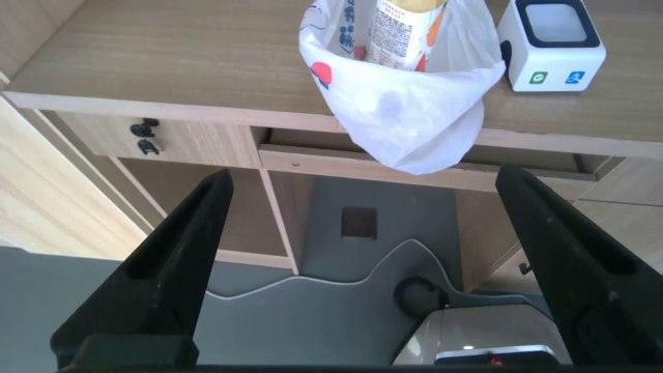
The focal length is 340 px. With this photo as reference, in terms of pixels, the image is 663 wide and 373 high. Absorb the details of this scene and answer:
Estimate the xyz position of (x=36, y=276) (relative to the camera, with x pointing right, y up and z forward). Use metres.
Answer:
(-0.918, -0.251, 1.055)

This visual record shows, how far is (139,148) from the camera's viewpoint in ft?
1.786

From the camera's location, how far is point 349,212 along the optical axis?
44.99 inches

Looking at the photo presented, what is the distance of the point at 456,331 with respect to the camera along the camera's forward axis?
0.747 meters

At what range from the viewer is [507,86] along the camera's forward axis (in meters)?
0.445

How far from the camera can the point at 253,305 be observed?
98.8 centimetres

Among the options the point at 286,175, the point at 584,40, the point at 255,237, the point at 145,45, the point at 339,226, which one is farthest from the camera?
the point at 339,226

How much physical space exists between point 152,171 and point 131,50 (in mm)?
284

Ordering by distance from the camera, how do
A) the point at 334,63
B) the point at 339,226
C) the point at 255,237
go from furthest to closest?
the point at 339,226, the point at 255,237, the point at 334,63

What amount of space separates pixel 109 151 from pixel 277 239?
0.503 m

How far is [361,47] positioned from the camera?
47.2cm

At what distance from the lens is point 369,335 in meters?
0.941

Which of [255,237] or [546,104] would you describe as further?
[255,237]

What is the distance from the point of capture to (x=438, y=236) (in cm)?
109.6

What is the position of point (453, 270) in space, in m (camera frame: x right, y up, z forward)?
(0.369, -0.231, 1.034)

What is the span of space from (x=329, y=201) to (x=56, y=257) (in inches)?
35.51

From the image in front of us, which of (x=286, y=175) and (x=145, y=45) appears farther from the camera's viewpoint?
(x=286, y=175)

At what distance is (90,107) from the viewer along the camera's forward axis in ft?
1.472

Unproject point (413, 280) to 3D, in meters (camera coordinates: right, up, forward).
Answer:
(0.245, -0.255, 1.018)

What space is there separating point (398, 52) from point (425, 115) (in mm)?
75

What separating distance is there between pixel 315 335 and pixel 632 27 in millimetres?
925

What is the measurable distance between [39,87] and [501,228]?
86.6cm

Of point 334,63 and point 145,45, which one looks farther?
point 145,45
